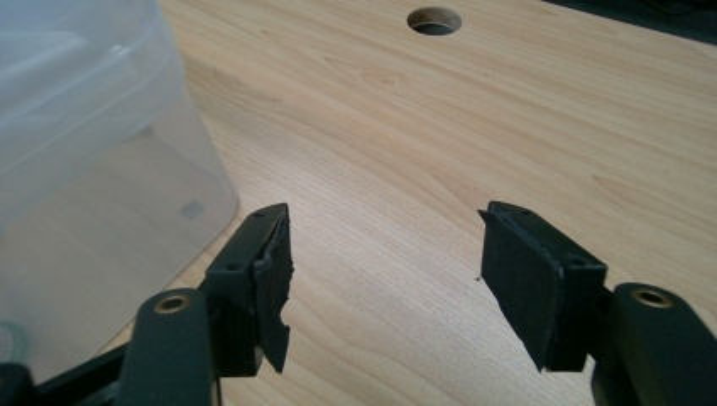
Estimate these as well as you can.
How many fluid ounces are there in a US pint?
There are 16 US fluid ounces in a US pint.

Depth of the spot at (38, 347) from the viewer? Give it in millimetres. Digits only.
178

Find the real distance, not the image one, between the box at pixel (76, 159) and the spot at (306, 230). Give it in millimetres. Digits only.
114

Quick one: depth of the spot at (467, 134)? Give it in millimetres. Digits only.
251

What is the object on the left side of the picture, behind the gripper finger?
It is a clear, see-through plastic container.

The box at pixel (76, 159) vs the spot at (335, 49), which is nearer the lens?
box at pixel (76, 159)

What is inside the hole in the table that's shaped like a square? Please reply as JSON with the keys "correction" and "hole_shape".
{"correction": "The hole in the table is not square, and nothing can clearly be seen inside it.", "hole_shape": "round"}

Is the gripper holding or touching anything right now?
No, the gripper is open and there is nothing between its fingers.

